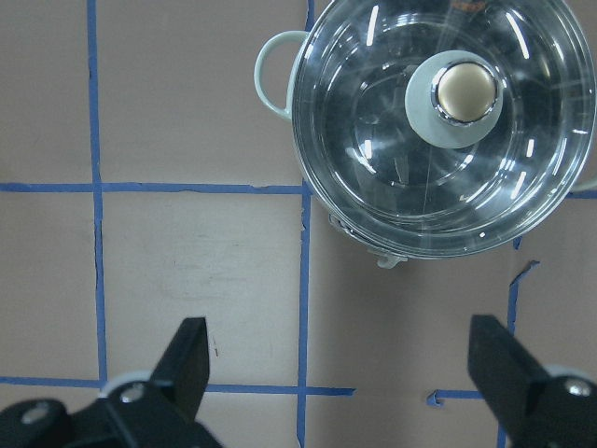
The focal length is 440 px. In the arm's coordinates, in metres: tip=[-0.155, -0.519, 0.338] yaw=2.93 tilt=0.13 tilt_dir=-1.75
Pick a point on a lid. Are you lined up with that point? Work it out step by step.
Lid: pixel (444, 112)
Spot straight below the gripper: (324, 232)
Gap right in the picture ≈ 0.077 m
Gap up in the picture ≈ 0.100 m
Picture right, in the arm's axes = (cos(yaw), sin(yaw)) = (cos(2.93), sin(2.93)) = (-0.978, 0.210)
Picture up, in the arm's axes = (-sin(yaw), cos(yaw)) = (-0.210, -0.978)
Move = gap right × picture right + gap up × picture up = 0.077 × (-0.978, 0.210) + 0.100 × (-0.210, -0.978) = (-0.096, -0.082) m
New position = tip + move = (-0.155, -0.519) + (-0.096, -0.082) = (-0.251, -0.601) m
Distance to move = √((-0.096)² + (-0.082)²) = 0.126 m
Lined up (within 0.02 m)? 0.126 ≥ 0.02, so no
